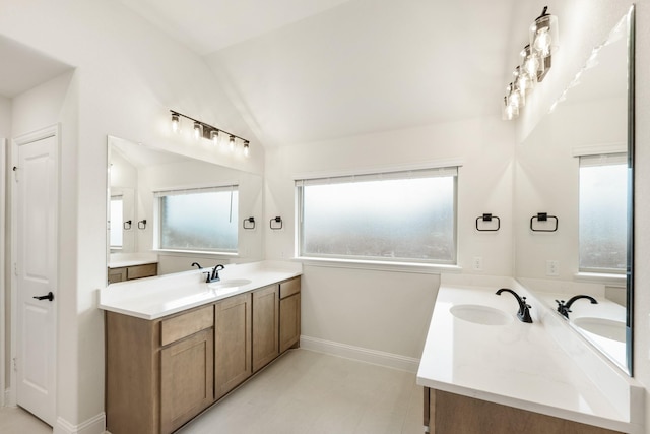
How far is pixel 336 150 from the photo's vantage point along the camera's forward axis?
3.13 m

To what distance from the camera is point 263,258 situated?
11.4ft

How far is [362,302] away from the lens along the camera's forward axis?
9.73 feet

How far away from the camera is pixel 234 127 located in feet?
10.2

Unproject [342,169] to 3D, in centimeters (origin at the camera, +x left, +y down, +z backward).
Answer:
(-20, -54, -308)

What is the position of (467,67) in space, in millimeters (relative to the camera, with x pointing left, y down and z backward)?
(-1150, -1203, -2199)

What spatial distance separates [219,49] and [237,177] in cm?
127

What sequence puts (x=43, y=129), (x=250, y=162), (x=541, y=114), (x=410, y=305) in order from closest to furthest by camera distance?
(x=541, y=114) → (x=43, y=129) → (x=410, y=305) → (x=250, y=162)

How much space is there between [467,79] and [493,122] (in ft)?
1.58

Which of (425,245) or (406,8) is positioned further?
(425,245)

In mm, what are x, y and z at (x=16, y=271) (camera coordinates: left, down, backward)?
(2457, 437, -2176)

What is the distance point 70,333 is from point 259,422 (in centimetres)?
144

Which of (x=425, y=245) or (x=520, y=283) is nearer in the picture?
(x=520, y=283)

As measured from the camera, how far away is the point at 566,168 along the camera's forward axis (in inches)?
54.9

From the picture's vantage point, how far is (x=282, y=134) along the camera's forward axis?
325cm

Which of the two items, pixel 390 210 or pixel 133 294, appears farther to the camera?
pixel 390 210

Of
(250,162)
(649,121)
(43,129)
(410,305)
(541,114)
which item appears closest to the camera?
(649,121)

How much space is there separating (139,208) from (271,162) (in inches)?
62.2

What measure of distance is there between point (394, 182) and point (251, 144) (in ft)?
5.83

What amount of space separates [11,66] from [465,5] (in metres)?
3.03

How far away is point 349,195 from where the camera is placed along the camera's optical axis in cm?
321

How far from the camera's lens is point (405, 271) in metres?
2.78

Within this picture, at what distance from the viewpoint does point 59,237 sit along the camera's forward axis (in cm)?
191
